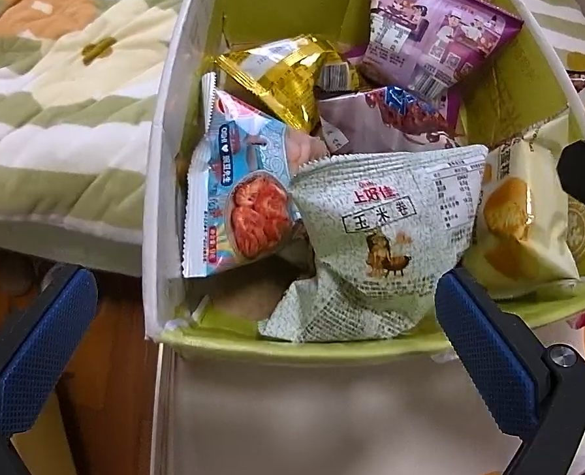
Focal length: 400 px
[request] From the camera, how far is the spot at (40, 276), in meters? Roughly is fine.
[reply] 0.88
[request] So how far away from us is the spot at (120, 121) in this picture, in meters? Roughly is fine.
[reply] 0.47
[request] how far is the spot at (243, 141) from the spot at (119, 169) in real life
Use meters. Roughly is fine.
[reply] 0.31
[request] Which of the spot at (243, 141) and the spot at (375, 143) is the camera farther from?
[reply] spot at (375, 143)
[request] What is the distance between the camera and the spot at (119, 169), in meters? Roughly is fine.
[reply] 0.45
[request] Is the spot at (570, 228) less than 0.1 m out from the lens? Reply YES or NO.
[reply] NO
